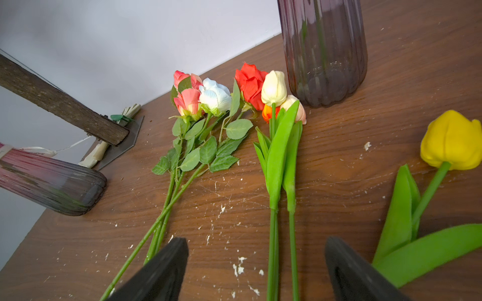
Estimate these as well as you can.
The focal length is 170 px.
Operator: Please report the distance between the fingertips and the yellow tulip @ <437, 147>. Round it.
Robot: 6 in
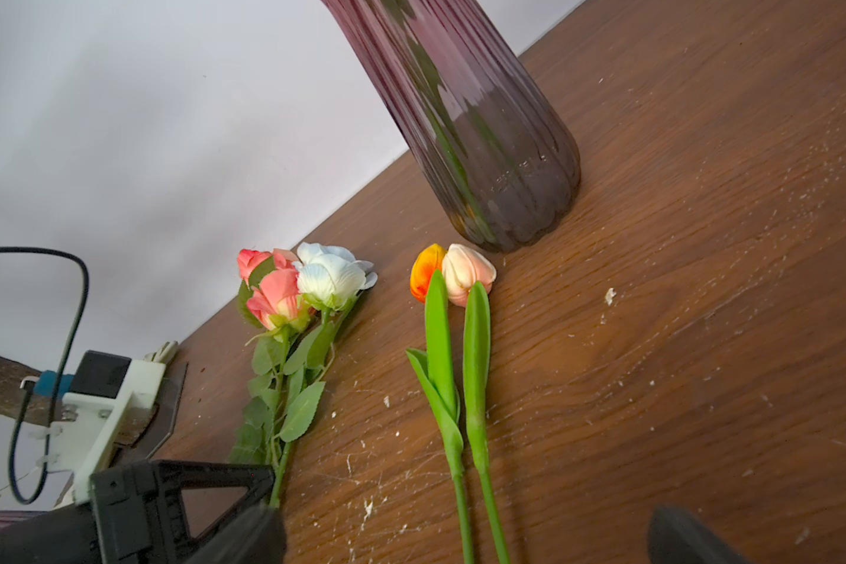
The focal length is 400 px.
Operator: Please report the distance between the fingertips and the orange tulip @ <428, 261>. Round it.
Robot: 9 in
